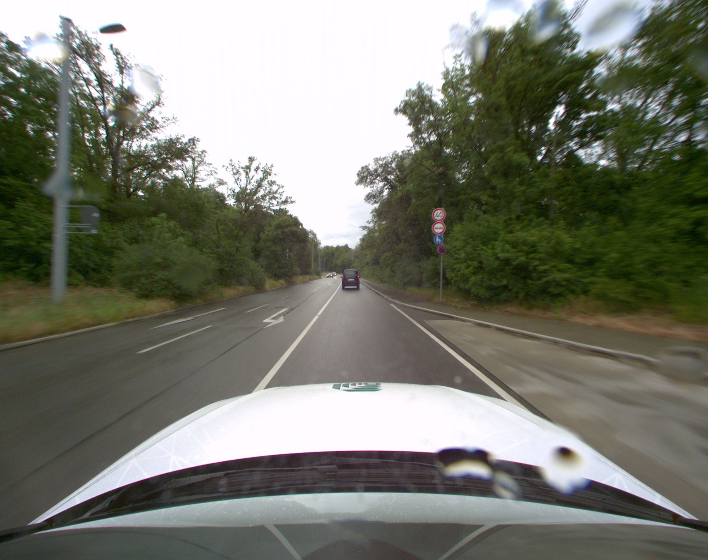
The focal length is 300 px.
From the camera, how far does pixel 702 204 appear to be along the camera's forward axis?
808cm

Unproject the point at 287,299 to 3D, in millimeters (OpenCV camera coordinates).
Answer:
(-3899, 1099, 17324)

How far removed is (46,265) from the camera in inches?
568

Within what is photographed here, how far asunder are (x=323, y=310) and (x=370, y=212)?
3896cm

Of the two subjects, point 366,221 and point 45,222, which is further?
point 366,221

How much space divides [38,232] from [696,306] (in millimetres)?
24304

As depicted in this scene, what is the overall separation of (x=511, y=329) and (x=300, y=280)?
38.9 metres

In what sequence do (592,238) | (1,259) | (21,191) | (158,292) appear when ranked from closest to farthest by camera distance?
(592,238), (158,292), (1,259), (21,191)

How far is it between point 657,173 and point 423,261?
1162cm

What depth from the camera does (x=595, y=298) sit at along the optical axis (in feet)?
29.1

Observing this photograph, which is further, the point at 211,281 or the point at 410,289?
the point at 410,289

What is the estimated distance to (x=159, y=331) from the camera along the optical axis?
7974 millimetres

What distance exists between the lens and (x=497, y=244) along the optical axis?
34.7 feet

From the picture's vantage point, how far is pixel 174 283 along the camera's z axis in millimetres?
12214

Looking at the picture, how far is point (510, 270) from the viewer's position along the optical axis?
10.5 m

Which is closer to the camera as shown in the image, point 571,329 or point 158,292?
point 571,329

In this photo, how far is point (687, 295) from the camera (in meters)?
6.71

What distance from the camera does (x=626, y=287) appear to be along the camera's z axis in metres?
7.90

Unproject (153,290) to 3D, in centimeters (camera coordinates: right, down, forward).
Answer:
(-841, 42, 1243)

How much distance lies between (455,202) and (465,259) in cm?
449

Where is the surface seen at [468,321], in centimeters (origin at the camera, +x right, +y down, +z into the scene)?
(347, 122, 906)

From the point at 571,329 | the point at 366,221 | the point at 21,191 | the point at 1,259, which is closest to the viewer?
the point at 571,329

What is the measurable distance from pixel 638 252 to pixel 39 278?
2449 cm
